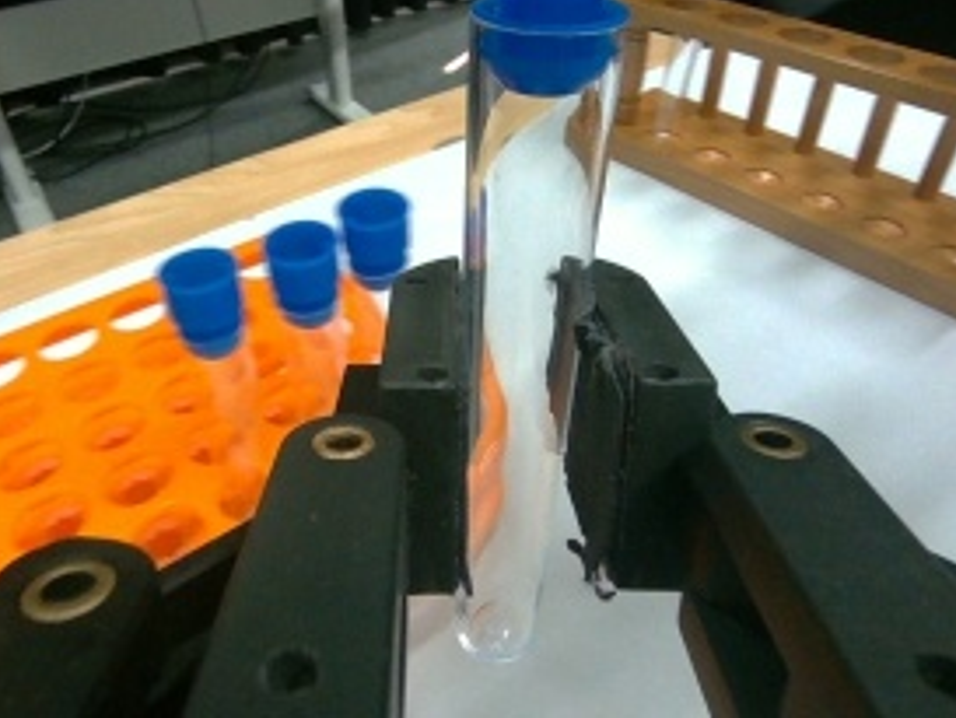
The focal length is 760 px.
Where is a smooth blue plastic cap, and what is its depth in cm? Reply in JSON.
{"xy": [372, 208], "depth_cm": 17.0}
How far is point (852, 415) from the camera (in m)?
0.27
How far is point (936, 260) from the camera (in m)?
0.32
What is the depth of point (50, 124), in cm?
186.9
